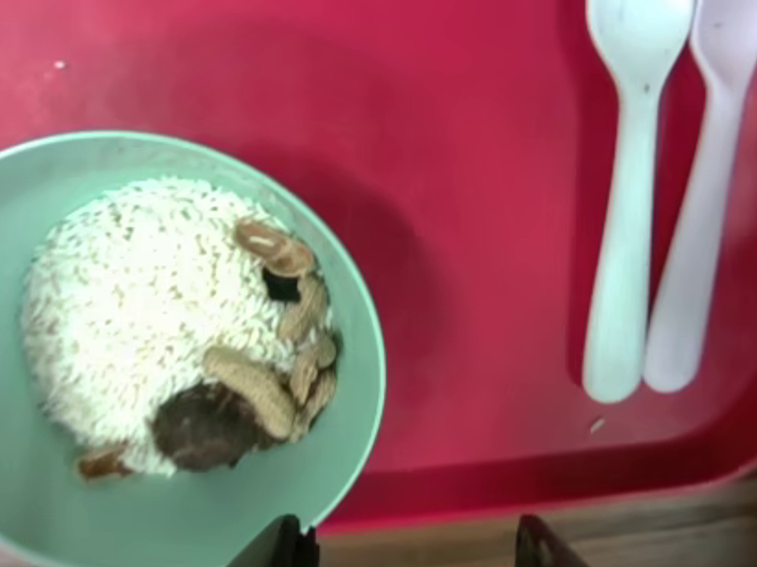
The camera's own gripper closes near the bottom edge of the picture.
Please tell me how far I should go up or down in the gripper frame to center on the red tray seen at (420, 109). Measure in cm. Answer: Go 5.3 cm up.
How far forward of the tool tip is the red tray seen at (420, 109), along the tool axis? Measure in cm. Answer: Still 12.2 cm.
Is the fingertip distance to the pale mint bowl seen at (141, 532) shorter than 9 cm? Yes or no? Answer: No.
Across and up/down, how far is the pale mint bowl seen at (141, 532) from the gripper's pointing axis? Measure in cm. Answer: Move 8.1 cm left and 5.9 cm down.
